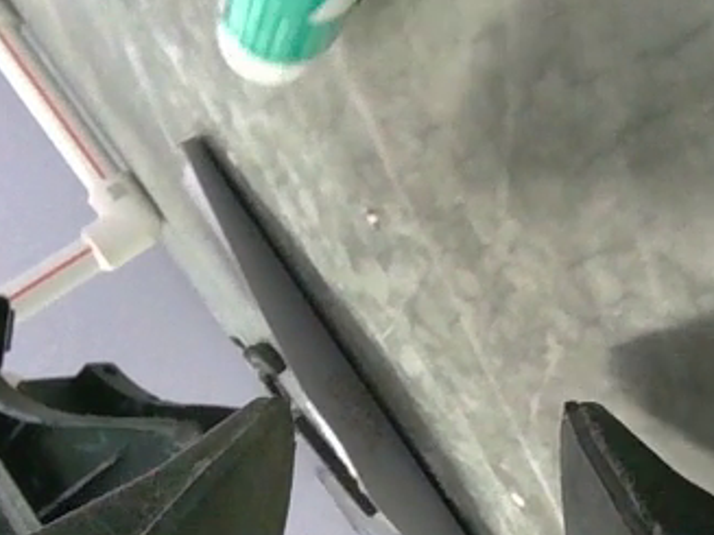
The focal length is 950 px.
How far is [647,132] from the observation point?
10.0cm

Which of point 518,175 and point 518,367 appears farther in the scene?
point 518,367

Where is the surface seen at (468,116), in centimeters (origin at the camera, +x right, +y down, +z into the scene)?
(1.7, -2.2, 13.8)

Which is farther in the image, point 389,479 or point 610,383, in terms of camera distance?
point 389,479

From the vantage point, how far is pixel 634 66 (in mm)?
96

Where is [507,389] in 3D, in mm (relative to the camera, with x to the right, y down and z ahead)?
(33, 27, 203)

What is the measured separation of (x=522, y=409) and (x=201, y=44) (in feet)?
0.428

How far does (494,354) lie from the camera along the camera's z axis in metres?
0.195

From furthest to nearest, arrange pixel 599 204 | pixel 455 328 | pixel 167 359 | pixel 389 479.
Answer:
1. pixel 167 359
2. pixel 389 479
3. pixel 455 328
4. pixel 599 204

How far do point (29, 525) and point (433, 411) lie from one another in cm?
21.4

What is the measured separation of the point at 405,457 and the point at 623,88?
266mm

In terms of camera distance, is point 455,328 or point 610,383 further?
point 455,328

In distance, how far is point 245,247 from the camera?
34.0 cm

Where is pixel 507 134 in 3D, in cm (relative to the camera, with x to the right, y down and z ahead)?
(2.1, -1.8, 13.0)

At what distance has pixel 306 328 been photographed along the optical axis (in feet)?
1.132

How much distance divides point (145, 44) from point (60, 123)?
34.9 centimetres

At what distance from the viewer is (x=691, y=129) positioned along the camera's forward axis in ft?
0.305

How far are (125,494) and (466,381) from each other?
13.5 cm

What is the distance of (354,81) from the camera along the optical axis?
0.172m

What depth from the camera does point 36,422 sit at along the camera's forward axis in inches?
17.08

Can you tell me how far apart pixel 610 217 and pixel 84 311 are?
0.753m

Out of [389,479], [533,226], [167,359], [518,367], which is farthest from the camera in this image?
[167,359]

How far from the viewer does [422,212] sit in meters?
0.182
